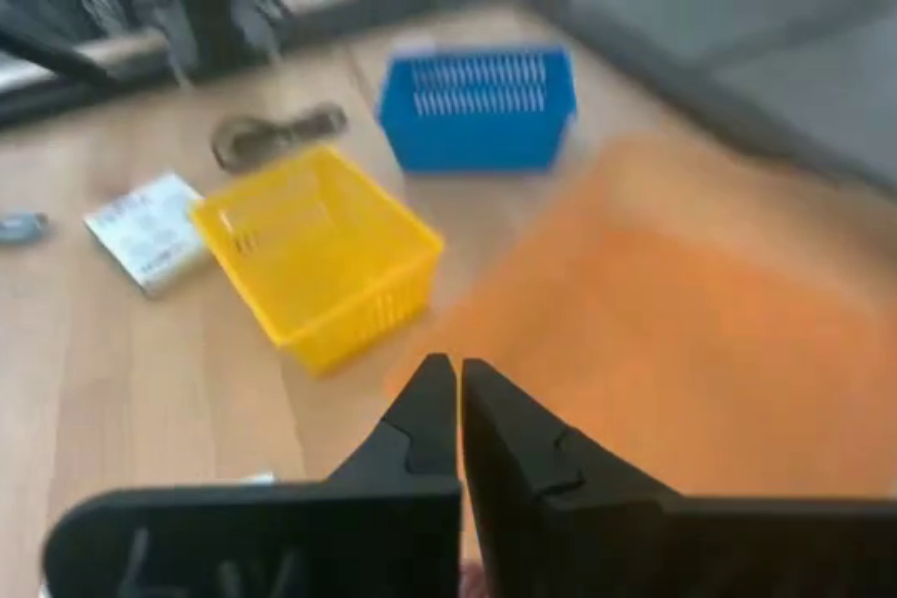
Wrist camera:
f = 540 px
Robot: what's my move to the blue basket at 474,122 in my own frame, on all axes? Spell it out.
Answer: right by three centimetres / up by four centimetres / forward by thirty-three centimetres
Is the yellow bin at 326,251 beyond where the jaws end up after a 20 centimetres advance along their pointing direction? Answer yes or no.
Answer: yes
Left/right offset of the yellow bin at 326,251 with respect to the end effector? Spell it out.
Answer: left by seven centimetres
